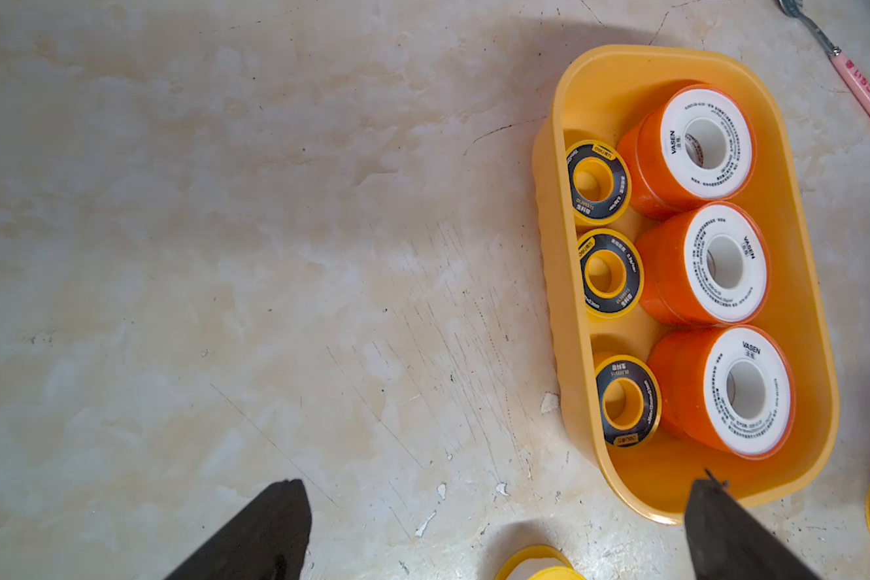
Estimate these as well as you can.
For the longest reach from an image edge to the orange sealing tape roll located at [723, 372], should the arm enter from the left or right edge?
left
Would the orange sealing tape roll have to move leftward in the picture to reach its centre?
yes
